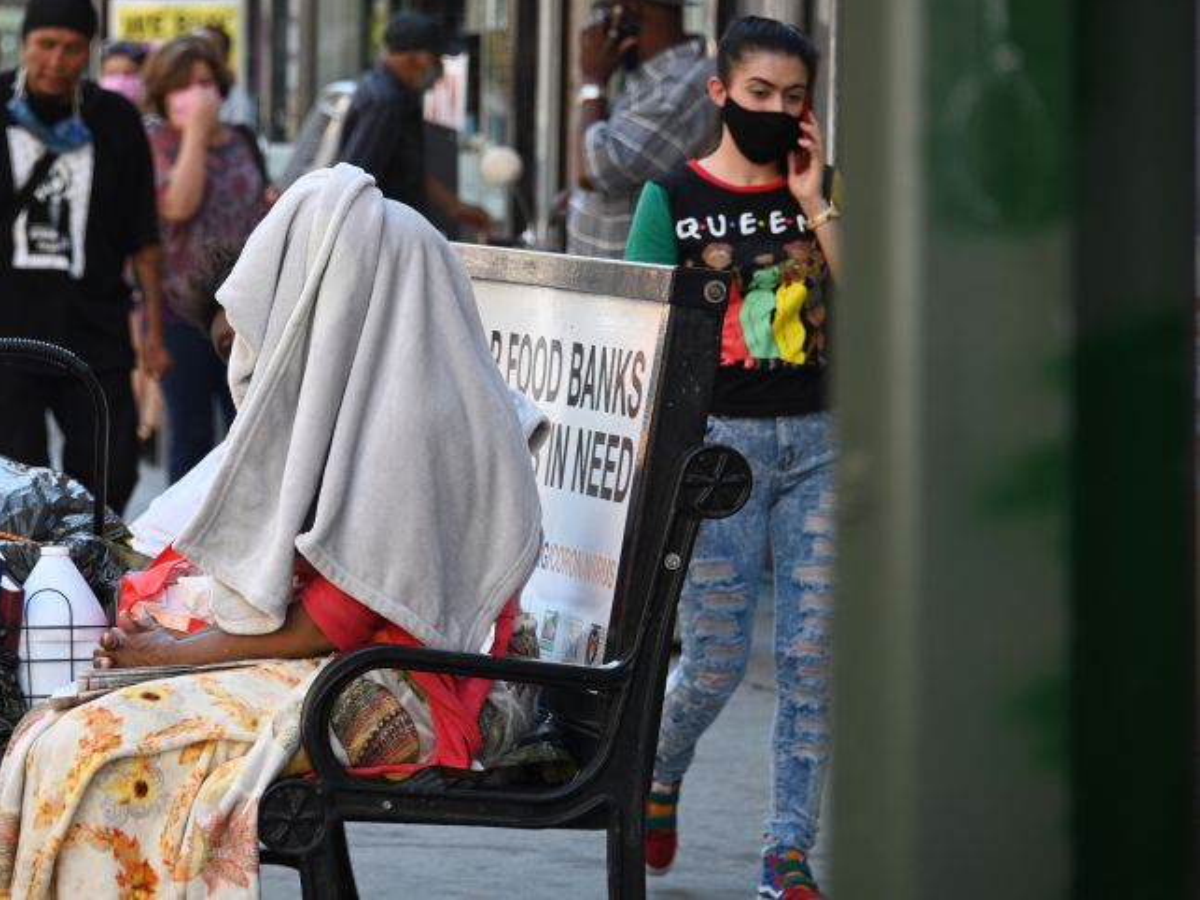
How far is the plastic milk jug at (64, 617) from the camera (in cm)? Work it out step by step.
Opposite edges: (47, 545), (35, 706)
True size ~ 23.0 cm
Size in pixels = sqrt((47 - 35)**2 + (706 - 545)**2) = 161 px
Focal length ~ 5820 px
Distance from the camera = focal length * true size / size in pixels = 5820 * 23.0 / 161 = 831.4 cm
